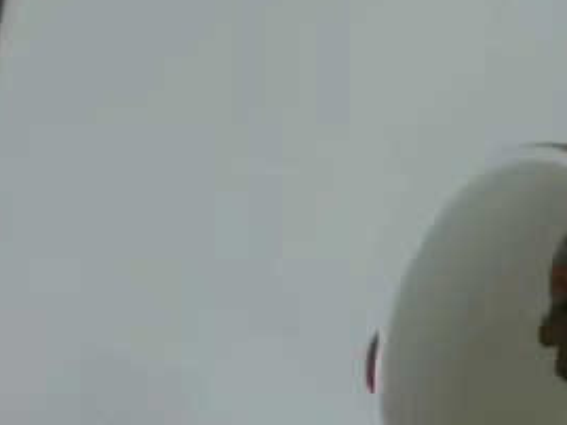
> From this vantage point, how far off is the spot at pixel 325,236? Tell me briefly.
The spot at pixel 325,236 appears at a camera distance of 44.0 cm.
> From this vantage point, how far off is the spot at pixel 171,1? Tell me briefly.
The spot at pixel 171,1 appears at a camera distance of 57.8 cm.
> From this vantage point, how far off is the spot at pixel 382,57? Tell me briefly.
The spot at pixel 382,57 appears at a camera distance of 42.5 cm.
> From this vantage point, how far off is the spot at pixel 447,264? Tell me briefly.
The spot at pixel 447,264 appears at a camera distance of 24.9 cm.
> From this vantage point, how far off is the spot at pixel 190,228? Tell me briefly.
The spot at pixel 190,228 appears at a camera distance of 53.0 cm.
> From this vantage point, how far off is the spot at pixel 112,335? Tell me briefly.
The spot at pixel 112,335 appears at a camera distance of 58.1 cm.
> How much distance separates the camera from the spot at pixel 296,402? Tell me briefly.
The distance between the lens and the spot at pixel 296,402 is 44.0 cm.
